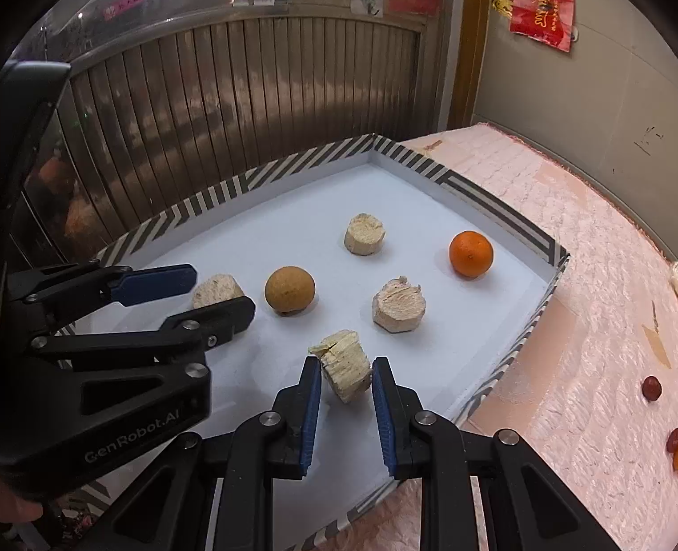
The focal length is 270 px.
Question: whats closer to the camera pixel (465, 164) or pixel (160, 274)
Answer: pixel (160, 274)

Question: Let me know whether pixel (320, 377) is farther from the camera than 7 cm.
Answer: yep

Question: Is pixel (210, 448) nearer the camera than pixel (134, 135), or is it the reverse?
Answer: pixel (210, 448)

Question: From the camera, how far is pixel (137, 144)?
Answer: approx. 23.2 cm

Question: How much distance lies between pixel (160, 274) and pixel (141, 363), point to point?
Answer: approx. 7.9 cm

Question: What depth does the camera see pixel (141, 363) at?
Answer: approx. 7.0 cm

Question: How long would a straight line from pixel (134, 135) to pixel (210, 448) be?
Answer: approx. 33.8 cm

